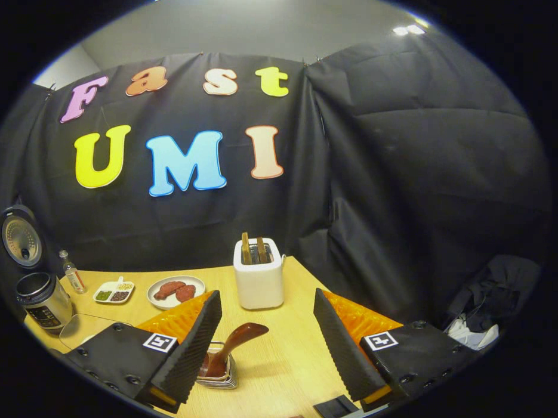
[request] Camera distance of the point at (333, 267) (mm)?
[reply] ~951 mm
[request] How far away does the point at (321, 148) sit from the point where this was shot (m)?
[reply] ~1.004 m
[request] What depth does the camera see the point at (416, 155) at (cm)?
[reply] ~58.5 cm
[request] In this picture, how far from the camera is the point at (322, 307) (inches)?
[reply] ~4.6 in
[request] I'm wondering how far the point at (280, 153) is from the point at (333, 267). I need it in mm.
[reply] ~748 mm
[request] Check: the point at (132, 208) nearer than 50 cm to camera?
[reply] no
